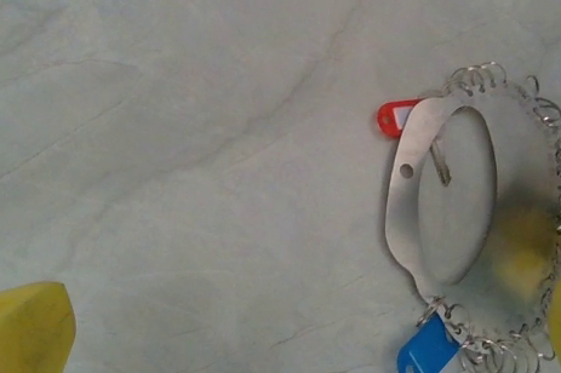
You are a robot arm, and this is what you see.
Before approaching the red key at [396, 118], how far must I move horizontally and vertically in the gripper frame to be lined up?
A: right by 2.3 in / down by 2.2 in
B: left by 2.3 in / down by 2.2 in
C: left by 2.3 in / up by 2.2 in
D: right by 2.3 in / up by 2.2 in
A
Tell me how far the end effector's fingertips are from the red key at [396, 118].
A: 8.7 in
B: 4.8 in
A
